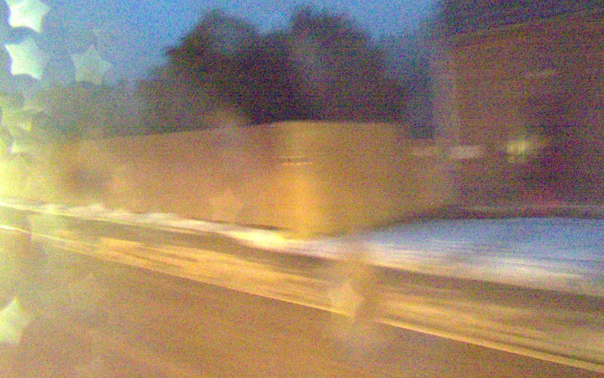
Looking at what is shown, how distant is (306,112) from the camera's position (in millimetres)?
19662

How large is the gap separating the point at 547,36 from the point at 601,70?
3.98ft

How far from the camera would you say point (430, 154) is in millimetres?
12014

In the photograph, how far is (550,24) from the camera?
35.8 feet

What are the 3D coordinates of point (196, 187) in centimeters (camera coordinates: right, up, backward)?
(-207, 3, -1008)

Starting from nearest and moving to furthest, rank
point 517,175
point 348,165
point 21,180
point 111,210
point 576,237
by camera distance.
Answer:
point 576,237, point 348,165, point 517,175, point 111,210, point 21,180

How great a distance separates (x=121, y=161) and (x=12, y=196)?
734 cm

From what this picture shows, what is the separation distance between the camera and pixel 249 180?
9.06 metres

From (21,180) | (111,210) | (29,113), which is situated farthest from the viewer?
(29,113)

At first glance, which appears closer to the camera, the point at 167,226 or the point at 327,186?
the point at 327,186

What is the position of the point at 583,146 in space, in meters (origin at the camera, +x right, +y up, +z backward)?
(5.67, 0.85, -10.93)

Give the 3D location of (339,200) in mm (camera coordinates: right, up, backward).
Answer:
(658, -201, -9480)

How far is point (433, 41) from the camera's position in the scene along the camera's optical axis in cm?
1195

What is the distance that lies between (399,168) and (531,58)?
12.1 feet

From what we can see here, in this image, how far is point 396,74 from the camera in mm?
22174

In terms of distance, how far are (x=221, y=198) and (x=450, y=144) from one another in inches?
227

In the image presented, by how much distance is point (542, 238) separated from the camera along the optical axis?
859cm

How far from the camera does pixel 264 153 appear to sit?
347 inches

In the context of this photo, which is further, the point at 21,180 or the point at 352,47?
the point at 352,47

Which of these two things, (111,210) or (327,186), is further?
(111,210)

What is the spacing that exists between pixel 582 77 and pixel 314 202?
20.5 feet

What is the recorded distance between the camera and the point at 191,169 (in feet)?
33.5

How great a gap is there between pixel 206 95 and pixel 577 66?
9.38 m
